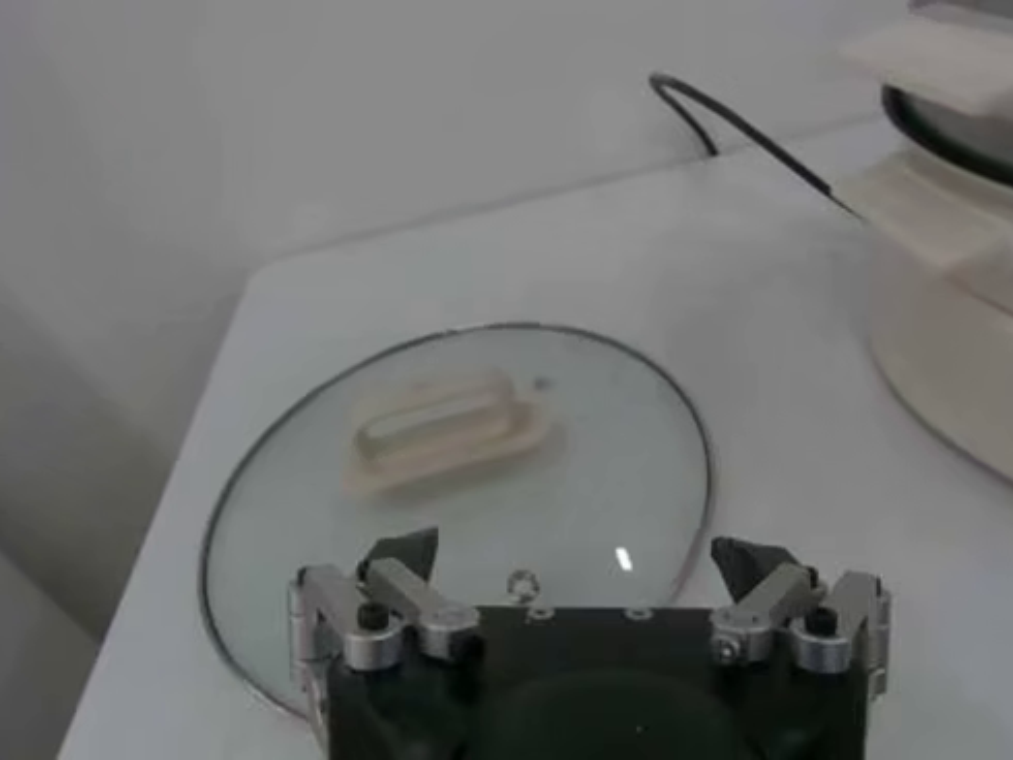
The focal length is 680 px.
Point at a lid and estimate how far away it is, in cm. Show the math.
Pixel: (507, 434)
Edge pixels: (201, 574), (700, 423)
Apparent size = √((700 - 201)² + (574 - 423)²) = 521 px
Real size ≈ 28.2 cm
Depth = focal length · real size / apparent size = 680 · 28.2 / 521 = 36.8 cm
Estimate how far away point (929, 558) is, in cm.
30.1
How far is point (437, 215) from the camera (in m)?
0.65
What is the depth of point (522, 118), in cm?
61.1
